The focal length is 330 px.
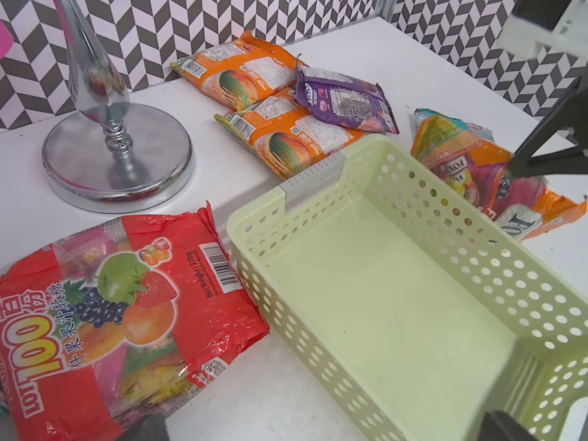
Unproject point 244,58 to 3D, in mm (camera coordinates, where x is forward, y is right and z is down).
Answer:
(501, -71, -224)

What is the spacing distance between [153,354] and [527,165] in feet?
1.104

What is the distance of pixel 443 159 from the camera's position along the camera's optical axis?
0.340 m

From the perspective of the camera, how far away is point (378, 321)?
1.049 ft

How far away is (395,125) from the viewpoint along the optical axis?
49.5 cm

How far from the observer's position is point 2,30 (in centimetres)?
26.9

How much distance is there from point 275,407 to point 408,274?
19.0cm

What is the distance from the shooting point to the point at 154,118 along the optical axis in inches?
15.89

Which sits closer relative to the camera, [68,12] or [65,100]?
[68,12]

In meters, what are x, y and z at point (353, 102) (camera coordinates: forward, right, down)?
(0.476, 0.088, -0.157)

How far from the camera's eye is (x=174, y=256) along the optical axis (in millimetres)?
269

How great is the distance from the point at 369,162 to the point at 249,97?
7.66 inches

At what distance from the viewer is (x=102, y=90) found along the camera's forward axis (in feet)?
1.002

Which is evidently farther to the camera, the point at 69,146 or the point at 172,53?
the point at 172,53

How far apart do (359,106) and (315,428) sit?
1.261 ft

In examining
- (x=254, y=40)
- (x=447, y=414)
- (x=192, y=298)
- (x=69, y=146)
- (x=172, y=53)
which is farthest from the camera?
(x=254, y=40)

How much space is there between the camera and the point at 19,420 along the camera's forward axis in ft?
0.668

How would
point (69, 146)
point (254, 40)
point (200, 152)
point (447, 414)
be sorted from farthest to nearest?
1. point (254, 40)
2. point (200, 152)
3. point (69, 146)
4. point (447, 414)

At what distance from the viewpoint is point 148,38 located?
1.494ft

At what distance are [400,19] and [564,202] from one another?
2.132 feet

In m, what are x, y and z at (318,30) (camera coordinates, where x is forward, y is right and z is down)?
(0.678, 0.052, -0.358)

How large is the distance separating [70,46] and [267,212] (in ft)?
0.666

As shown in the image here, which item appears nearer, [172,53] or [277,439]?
[277,439]
